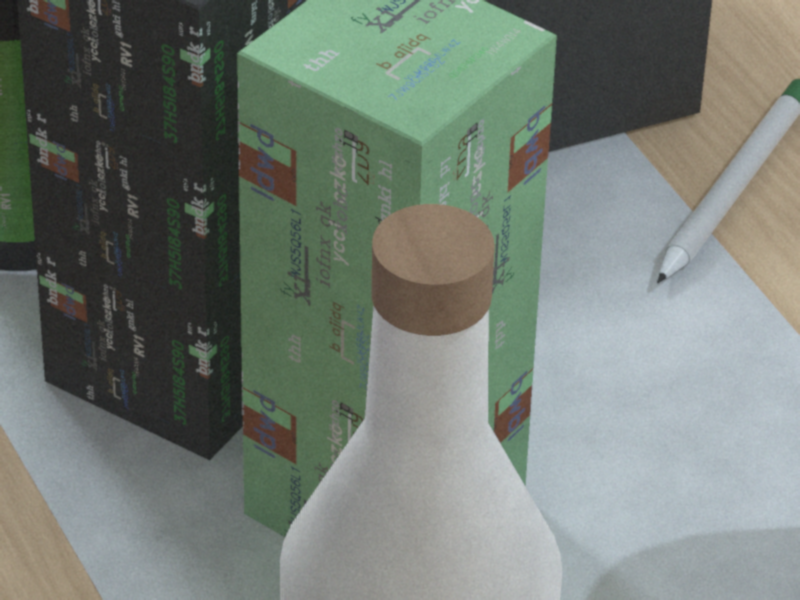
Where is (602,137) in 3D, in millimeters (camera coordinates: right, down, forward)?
(81, -65, 1301)

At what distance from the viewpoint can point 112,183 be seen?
1.10m

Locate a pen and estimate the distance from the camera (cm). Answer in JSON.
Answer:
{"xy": [732, 181], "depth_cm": 126.9}

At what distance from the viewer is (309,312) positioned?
3.460 feet

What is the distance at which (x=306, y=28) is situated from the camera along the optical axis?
1.01 metres

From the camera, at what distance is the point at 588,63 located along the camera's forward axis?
1272mm

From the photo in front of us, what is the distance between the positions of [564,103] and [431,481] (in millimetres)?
472

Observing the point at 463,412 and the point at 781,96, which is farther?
the point at 781,96

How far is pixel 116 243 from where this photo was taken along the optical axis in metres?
1.12

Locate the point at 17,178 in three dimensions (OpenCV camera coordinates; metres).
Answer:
(-0.142, -0.045, 1.205)

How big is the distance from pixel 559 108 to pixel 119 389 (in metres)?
0.23

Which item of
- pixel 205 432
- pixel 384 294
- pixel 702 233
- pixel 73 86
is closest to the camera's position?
pixel 384 294

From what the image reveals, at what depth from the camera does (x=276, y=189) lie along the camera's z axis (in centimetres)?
103.0

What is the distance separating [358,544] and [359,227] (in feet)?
0.64

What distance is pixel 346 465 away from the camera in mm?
845

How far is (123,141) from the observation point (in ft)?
3.56

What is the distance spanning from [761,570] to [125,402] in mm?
235

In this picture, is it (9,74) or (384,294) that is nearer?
(384,294)
